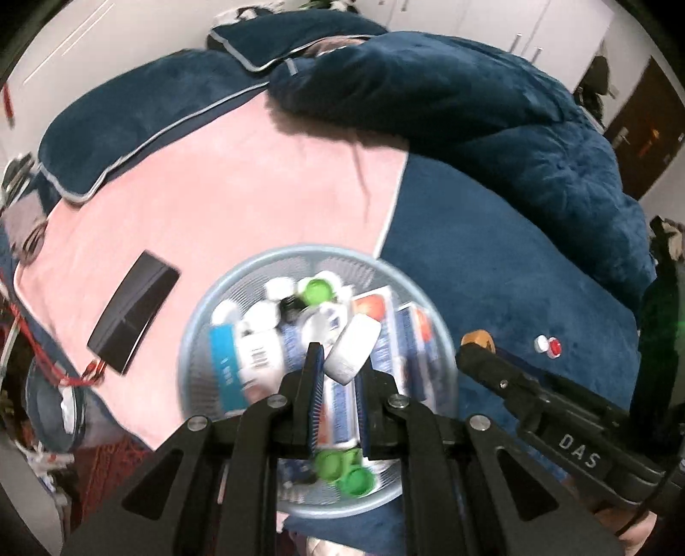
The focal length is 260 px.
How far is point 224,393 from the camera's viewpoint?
16.3cm

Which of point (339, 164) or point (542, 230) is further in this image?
point (542, 230)

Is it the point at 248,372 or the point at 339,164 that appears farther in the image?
the point at 339,164

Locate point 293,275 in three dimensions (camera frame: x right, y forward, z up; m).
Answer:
(-0.043, 0.232, 0.007)

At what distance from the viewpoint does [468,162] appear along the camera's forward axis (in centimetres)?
45.9

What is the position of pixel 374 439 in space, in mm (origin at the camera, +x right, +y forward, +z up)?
(9, 65, -44)

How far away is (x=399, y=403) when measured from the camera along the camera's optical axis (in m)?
0.076

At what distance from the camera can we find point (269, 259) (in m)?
0.217

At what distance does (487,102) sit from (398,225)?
29.4 centimetres

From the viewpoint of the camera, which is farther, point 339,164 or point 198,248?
point 339,164

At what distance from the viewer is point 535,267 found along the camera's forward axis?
39.4 centimetres

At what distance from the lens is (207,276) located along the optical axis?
0.854 ft

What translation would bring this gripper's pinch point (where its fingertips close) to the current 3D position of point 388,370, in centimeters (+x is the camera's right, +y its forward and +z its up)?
(3.1, 3.5, -2.3)

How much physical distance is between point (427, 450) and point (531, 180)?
1.889 feet

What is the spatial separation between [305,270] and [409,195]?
258 mm

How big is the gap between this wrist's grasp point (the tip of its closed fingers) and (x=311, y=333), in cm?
6.4

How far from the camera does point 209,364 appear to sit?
17.6 centimetres

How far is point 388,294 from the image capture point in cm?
19.6

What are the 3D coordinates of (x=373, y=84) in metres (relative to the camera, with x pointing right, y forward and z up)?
(0.047, 0.308, 0.299)

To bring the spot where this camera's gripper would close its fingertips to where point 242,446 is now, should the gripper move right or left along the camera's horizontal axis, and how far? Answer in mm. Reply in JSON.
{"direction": "left", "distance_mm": 26}

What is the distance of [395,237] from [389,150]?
0.221 metres

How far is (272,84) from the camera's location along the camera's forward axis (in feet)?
1.436

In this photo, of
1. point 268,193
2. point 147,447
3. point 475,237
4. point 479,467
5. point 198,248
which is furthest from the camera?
point 475,237

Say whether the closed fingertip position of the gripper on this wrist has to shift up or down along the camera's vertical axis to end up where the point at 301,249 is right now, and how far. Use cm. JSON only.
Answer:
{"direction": "up", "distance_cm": 6.4}

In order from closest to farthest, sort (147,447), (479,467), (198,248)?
(479,467) < (147,447) < (198,248)

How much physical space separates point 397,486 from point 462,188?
494mm

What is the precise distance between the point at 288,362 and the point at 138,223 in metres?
0.274
